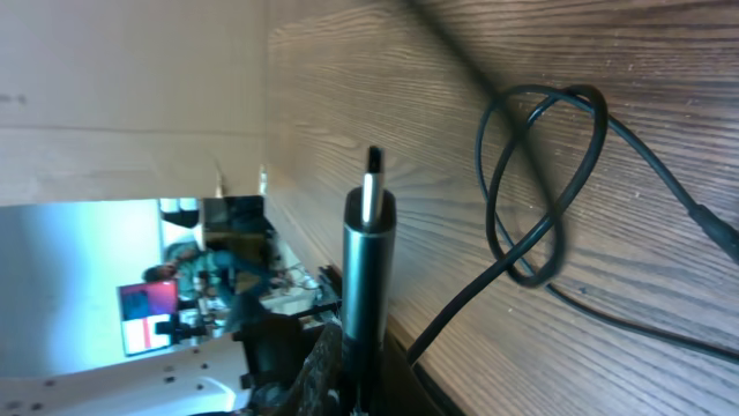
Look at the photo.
1. Where along the depth axis is point x=30, y=214, counting from the camera, in inches? Digits only.
121.2
2. How much distance lies between point x=591, y=372 and point x=356, y=173, point to point, in inches? Digits only.
13.2
3. Estimate the distance from the camera to point x=21, y=280. [inches] Digits only.
125.1
4. Point x=516, y=245 and point x=356, y=173: which of them is farther from the lens?
point x=356, y=173
